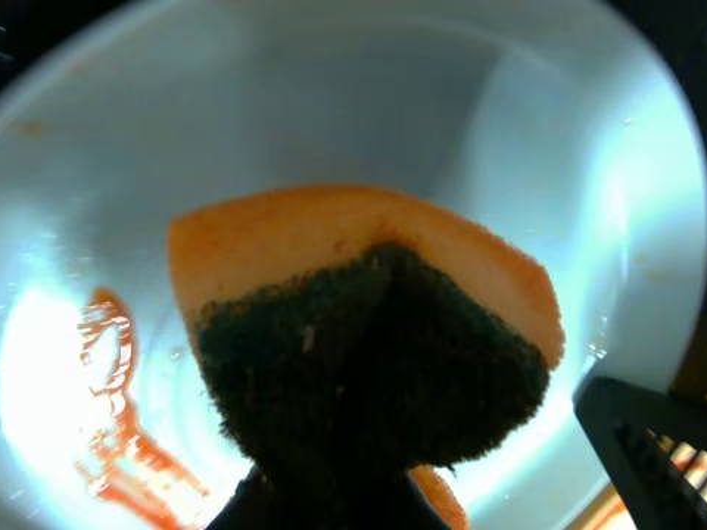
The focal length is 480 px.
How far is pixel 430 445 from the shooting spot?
0.208ft

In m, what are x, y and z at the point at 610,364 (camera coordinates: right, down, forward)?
(0.081, 0.031, 0.154)

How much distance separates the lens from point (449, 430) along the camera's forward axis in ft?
0.208

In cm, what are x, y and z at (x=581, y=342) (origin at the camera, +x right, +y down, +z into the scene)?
(7.0, 2.4, 15.0)

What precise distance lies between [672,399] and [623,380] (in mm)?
21

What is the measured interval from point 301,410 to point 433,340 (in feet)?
0.064

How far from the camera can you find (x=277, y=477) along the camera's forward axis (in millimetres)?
63

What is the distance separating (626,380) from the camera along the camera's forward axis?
15.2 centimetres

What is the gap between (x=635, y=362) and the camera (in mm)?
154

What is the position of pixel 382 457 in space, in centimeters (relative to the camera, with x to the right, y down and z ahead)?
(0.4, 2.6, 6.5)

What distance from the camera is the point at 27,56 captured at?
0.078 m

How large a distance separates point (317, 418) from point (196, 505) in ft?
0.247

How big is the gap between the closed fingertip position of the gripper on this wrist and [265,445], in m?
0.035

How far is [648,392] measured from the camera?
0.136 metres

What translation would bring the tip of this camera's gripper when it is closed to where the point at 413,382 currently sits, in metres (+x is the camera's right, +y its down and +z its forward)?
(0.014, -0.018, -0.031)

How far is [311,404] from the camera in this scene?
6.2 centimetres

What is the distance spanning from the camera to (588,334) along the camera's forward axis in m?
0.149

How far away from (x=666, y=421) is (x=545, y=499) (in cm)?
5.4
